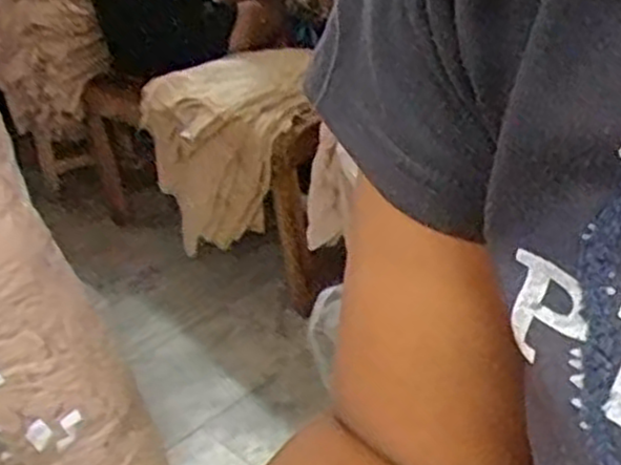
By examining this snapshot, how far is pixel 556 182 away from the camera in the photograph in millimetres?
175

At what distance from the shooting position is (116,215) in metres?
1.983

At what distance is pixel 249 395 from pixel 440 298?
57.20 inches

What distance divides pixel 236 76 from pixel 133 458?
2.462 ft

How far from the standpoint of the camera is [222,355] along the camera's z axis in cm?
176.0

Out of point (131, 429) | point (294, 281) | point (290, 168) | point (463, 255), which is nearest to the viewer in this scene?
point (463, 255)

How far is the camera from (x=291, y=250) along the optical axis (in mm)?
1670

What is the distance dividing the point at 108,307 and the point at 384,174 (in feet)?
5.280

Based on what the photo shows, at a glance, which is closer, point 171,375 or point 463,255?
point 463,255

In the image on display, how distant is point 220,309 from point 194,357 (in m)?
0.170

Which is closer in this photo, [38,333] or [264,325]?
[38,333]

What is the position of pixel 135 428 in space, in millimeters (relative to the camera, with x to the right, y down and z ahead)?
(-282, 315, 1301)

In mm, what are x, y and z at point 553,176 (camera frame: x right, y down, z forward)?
(52, -12, 175)

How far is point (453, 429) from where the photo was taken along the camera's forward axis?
0.878 ft

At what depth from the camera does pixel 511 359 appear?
0.854 ft

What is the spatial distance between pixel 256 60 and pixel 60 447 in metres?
0.837

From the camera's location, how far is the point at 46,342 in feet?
3.736

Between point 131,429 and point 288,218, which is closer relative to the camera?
point 131,429

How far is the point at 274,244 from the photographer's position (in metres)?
1.809

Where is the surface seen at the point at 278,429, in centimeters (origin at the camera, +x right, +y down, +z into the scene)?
(-6.3, 39.5, 162.3)

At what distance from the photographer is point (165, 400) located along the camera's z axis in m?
1.563

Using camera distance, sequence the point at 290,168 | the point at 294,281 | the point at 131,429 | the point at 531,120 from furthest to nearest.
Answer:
the point at 294,281, the point at 290,168, the point at 131,429, the point at 531,120

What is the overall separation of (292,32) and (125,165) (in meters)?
0.512
